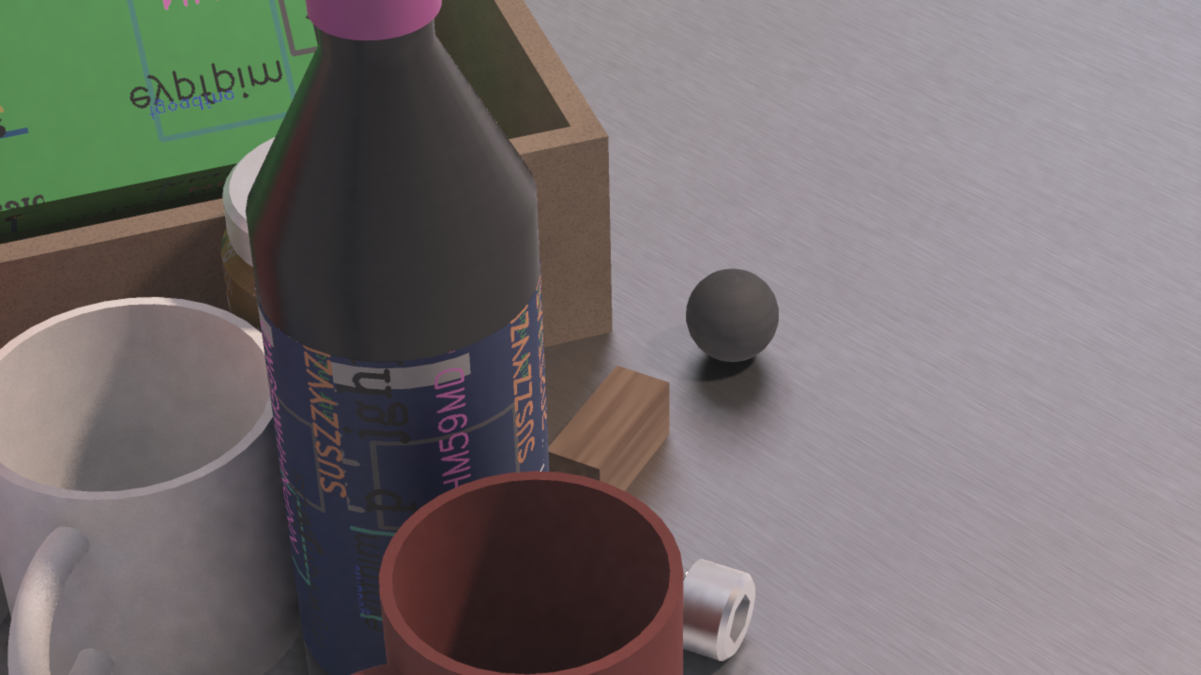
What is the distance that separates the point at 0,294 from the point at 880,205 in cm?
30.0

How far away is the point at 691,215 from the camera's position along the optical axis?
2.704ft

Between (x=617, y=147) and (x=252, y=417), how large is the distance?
0.23 meters

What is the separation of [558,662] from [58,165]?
245 mm

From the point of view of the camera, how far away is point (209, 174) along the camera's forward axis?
0.78 metres

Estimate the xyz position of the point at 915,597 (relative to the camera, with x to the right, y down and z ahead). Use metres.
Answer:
(0.088, 0.073, 0.679)

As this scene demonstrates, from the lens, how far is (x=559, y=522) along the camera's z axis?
1.935 ft

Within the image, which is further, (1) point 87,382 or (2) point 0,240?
(2) point 0,240

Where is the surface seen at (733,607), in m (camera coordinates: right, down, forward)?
(0.035, 0.072, 0.648)

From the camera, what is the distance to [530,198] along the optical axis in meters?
0.57

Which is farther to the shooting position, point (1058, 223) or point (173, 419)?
point (1058, 223)

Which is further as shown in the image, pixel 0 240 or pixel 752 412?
pixel 0 240

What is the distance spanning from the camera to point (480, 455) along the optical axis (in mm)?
585

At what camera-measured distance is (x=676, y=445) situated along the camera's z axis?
2.399 ft

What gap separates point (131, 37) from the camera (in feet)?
2.48

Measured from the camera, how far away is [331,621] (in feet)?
2.05

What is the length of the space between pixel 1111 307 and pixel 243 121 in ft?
0.93
